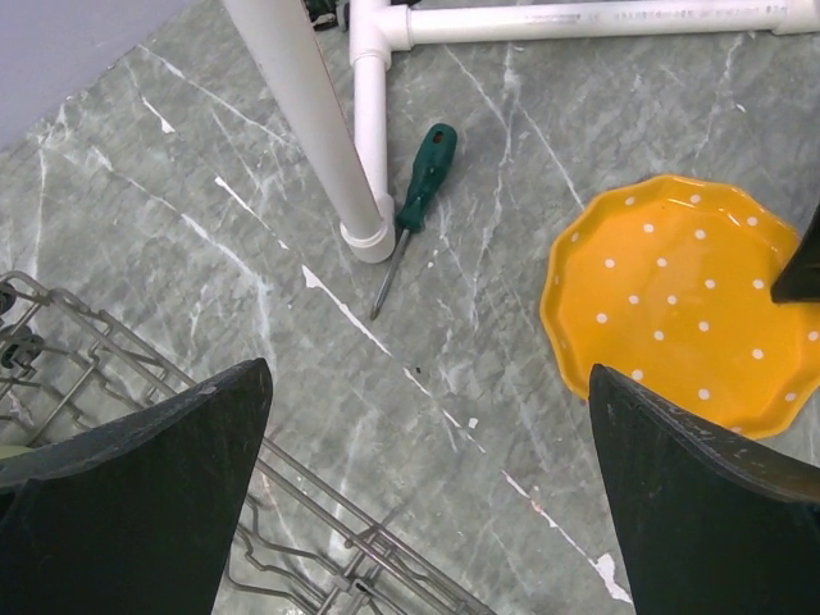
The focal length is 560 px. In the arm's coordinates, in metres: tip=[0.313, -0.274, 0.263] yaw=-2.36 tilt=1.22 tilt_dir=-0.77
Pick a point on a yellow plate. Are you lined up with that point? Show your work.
Yellow plate: pixel (673, 253)
Going straight down, the gripper lands at: (460, 451)
Gap right in the picture ~ 0.154 m
Gap up in the picture ~ 0.140 m
Picture right, in the arm's axes = (cos(yaw), sin(yaw)) = (cos(-2.36), sin(-2.36)) = (-0.710, -0.704)
Picture up, in the arm's axes = (-sin(yaw), cos(yaw)) = (0.704, -0.710)
Move = gap right * picture right + gap up * picture up = 0.154 * (-0.710, -0.704) + 0.140 * (0.704, -0.710) = (-0.011, -0.208) m
New position = tip + move = (0.313, -0.274) + (-0.011, -0.208) = (0.302, -0.482) m
Length of the move = sqrt((-0.011)**2 + (-0.208)**2) = 0.208 m
Lined up (within 0.02 m)? 0.208 >= 0.02, so no
